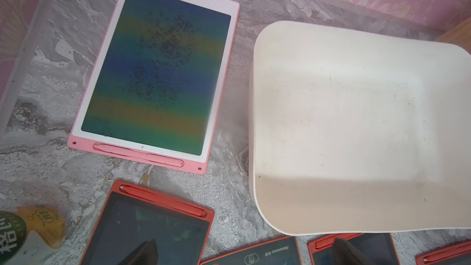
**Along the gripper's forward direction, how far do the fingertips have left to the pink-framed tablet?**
237 mm

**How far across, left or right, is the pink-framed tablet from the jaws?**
137 mm to the left

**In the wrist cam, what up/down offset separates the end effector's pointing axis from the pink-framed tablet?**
54 mm up

